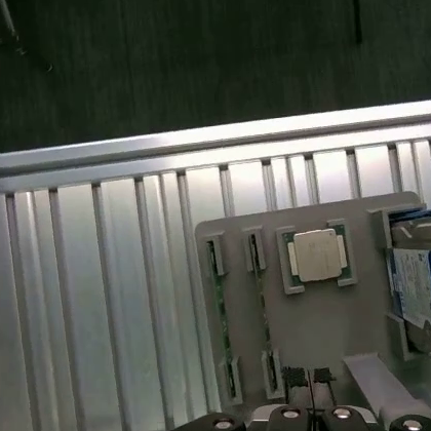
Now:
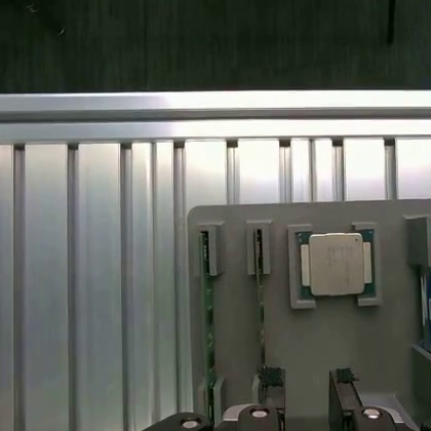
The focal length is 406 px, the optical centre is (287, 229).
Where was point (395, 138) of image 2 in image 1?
[354, 148]
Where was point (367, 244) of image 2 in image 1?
[340, 237]
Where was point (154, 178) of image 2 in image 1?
[164, 202]
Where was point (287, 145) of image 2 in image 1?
[268, 163]
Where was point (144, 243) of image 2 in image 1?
[162, 256]
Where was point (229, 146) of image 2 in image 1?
[221, 169]
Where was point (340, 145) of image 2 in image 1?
[310, 158]
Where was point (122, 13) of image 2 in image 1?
[105, 44]
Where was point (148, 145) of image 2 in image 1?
[156, 176]
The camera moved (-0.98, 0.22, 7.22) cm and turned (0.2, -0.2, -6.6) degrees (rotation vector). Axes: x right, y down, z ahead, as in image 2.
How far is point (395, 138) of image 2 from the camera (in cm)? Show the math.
Match in image 1: (354, 148)
Lens distortion: small
Without the rotation = (354, 148) rotated by (-0.2, 0.2, 6.6) degrees = (364, 158)
Parallax in x = 364 - 395 = -31 px
Pixels from centre = 364 - 287 = 77 px
Depth = (focal length * move right - pixels from centre * move ahead) / parallax = (406 * (-0.98) - 77 * 7.22) / (-31) = (-397.88 - 555.94) / (-31) = -953.82 / (-31) = 30.8 cm
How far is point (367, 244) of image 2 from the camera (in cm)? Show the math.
Match in image 1: (340, 237)
Lens distortion: small
Without the rotation = (340, 237) rotated by (-0.2, 0.2, 6.6) degrees = (340, 245)
Parallax in x = 340 - 367 = -27 px
Pixels from centre = 340 - 287 = 53 px
Depth = (focal length * move right - pixels from centre * move ahead) / parallax = (406 * (-0.98) - 53 * 7.22) / (-27) = (-397.88 - 382.66) / (-27) = -780.54 / (-27) = 28.9 cm
